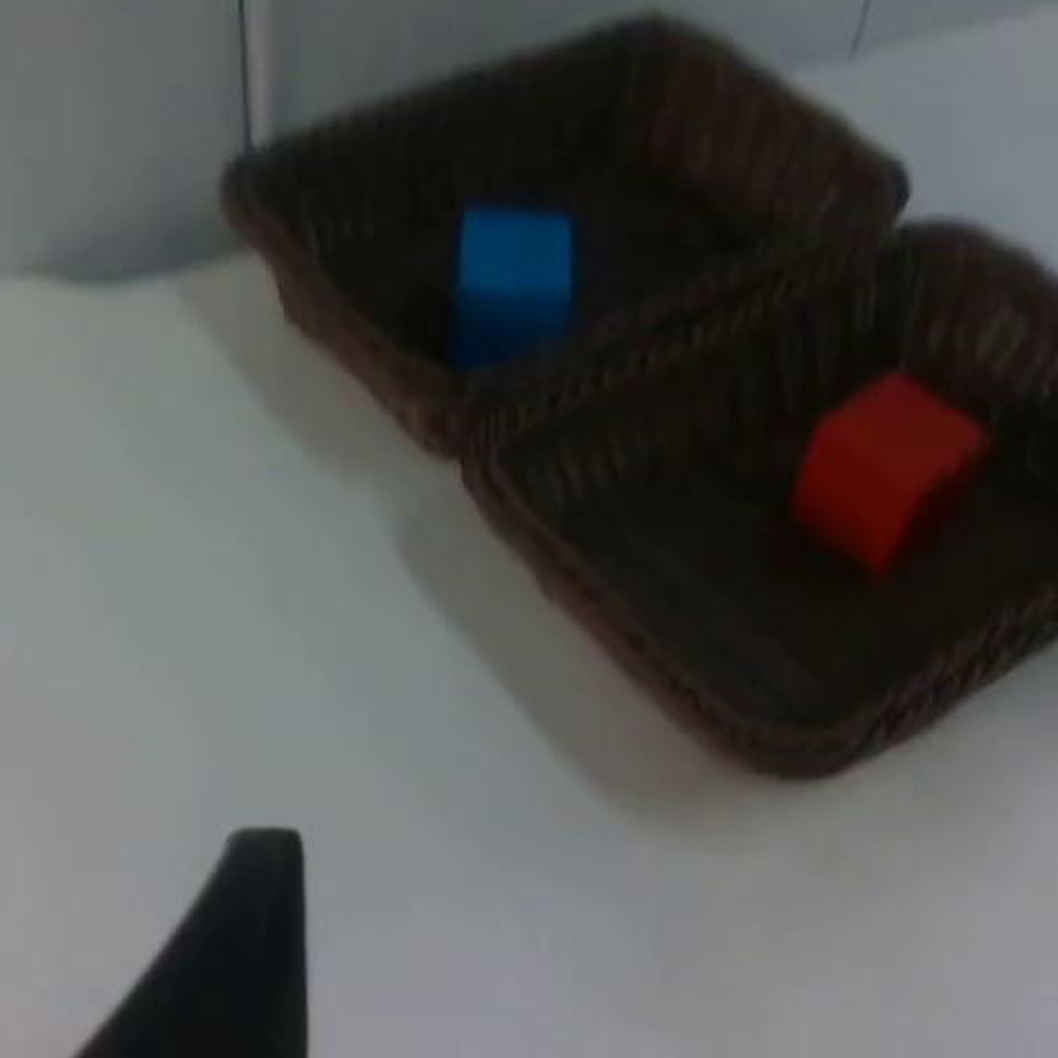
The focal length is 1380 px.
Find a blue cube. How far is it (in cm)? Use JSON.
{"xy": [516, 278], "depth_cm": 59.7}
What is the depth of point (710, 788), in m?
0.513
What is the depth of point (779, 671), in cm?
53.0
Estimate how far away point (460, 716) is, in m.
0.533
